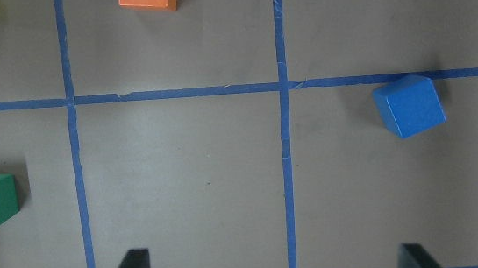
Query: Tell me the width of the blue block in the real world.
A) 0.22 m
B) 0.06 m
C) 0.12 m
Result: B
